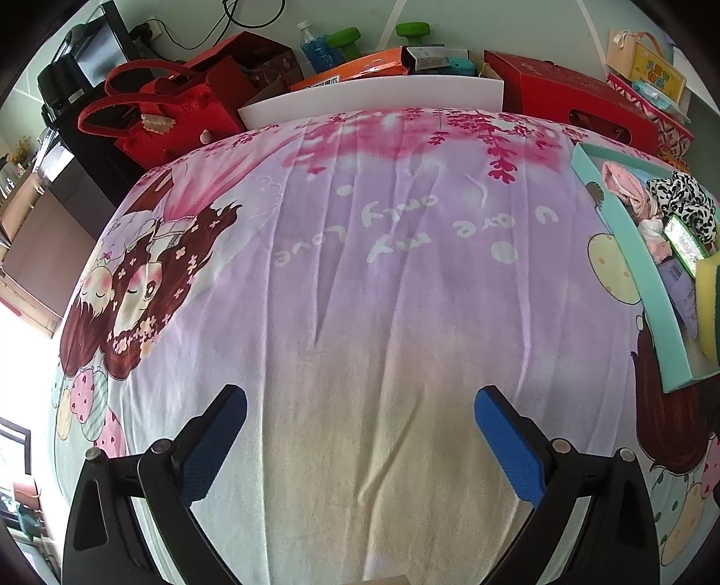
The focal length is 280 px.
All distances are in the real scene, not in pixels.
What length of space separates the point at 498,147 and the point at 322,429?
287mm

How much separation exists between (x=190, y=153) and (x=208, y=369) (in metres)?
0.431

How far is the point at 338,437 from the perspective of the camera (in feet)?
0.417

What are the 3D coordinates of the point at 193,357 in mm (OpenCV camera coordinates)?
(-114, 33, 165)

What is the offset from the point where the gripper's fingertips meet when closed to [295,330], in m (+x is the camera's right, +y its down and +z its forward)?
(-0.037, -0.022, 0.030)

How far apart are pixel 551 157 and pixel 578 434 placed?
258mm

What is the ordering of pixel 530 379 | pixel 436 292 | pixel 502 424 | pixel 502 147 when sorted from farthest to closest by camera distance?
1. pixel 502 147
2. pixel 436 292
3. pixel 530 379
4. pixel 502 424

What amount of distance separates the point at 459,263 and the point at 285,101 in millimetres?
377

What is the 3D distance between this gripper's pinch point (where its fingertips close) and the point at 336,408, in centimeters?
2.0

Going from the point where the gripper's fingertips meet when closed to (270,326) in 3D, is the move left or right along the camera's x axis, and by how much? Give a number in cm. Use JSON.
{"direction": "left", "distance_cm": 5.4}

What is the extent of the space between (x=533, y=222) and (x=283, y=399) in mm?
205

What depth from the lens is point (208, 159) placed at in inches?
12.73

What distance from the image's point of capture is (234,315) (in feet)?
0.571

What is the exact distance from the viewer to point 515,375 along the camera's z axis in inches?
4.89

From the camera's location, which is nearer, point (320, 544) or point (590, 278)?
point (320, 544)

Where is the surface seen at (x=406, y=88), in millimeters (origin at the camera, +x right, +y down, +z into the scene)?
(65, -303, 285)

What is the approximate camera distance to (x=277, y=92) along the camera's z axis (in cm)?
42.9

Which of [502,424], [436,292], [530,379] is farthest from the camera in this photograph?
[436,292]

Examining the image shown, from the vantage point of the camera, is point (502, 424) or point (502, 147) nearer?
point (502, 424)

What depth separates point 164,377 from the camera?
16.3 centimetres

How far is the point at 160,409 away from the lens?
0.498 ft

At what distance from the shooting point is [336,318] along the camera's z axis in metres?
0.159

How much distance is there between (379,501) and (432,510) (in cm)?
2.6

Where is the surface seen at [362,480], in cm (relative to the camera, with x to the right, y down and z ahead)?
(0.2, 8.2, 11.5)

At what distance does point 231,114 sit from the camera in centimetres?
33.6

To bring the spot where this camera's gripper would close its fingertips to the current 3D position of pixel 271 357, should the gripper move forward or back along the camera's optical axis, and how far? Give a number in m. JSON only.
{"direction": "forward", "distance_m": 0.024}

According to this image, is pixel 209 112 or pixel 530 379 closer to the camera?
pixel 530 379
